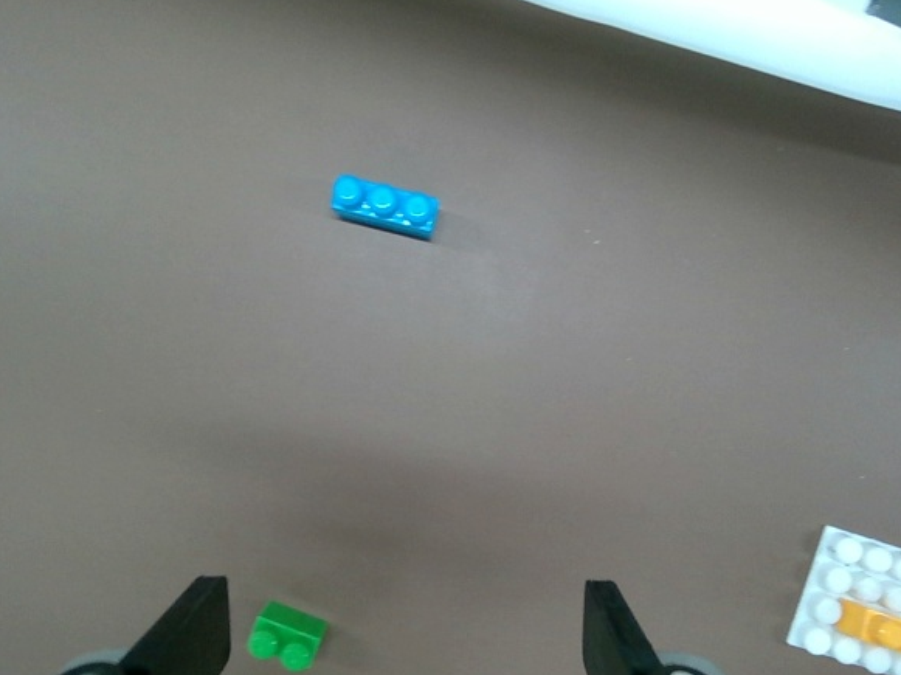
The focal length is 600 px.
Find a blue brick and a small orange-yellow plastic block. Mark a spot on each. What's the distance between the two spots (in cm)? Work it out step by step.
Blue brick: pixel (377, 204), depth ~ 53.2 cm
Small orange-yellow plastic block: pixel (864, 623), depth ~ 58.0 cm
Offset across the image ~ 61.2 cm
Depth offset = 58.0 - 53.2 = 4.8 cm
Straight-line distance = sqrt(offset across the image**2 + depth offset**2) = sqrt(61.2**2 + 4.8**2) = 61.4 cm
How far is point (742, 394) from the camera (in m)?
0.598
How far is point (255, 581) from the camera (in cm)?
59.5
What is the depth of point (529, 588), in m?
0.600
